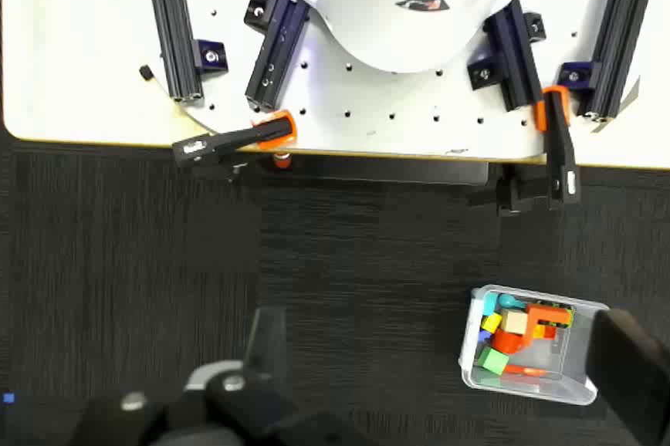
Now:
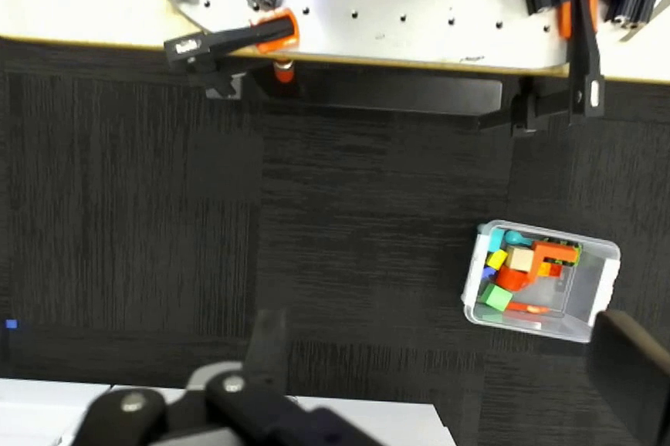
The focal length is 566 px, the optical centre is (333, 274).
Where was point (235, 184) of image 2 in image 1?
[234, 254]
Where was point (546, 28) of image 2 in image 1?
[523, 123]
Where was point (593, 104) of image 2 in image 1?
[570, 192]
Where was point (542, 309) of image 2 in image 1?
[539, 371]
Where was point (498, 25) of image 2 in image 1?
[479, 121]
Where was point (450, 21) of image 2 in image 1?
[435, 117]
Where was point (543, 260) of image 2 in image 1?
[537, 322]
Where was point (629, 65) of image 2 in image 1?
[602, 154]
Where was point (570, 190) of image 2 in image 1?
[559, 254]
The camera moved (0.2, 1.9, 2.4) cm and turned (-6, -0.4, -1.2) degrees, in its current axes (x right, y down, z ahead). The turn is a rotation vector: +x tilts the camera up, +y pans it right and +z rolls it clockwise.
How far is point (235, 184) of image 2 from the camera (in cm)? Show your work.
Match in image 1: (234, 254)
Lens distortion: small
With the camera's turn undone = (234, 254) rotated by (6, 0.4, 1.2) degrees = (238, 192)
Shift in y = 192 - 184 = 8 px, too small to triangulate
Estimated depth ≈ 143.9 cm
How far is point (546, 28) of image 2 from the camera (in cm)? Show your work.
Match in image 1: (523, 123)
Lens distortion: small
With the camera's turn undone = (523, 123) rotated by (6, 0.4, 1.2) degrees = (538, 61)
Shift in y = 61 - 28 = 33 px
Pixels from centre = 61 - 274 = -213 px
Depth = (focal length * move down - pixels from centre * move ahead) / shift = (566 * 1.9 - (-213) * 2.4) / 33 = (1075.4 - (-511.2)) / 33 = 1586.6 / 33 = 48.1 cm
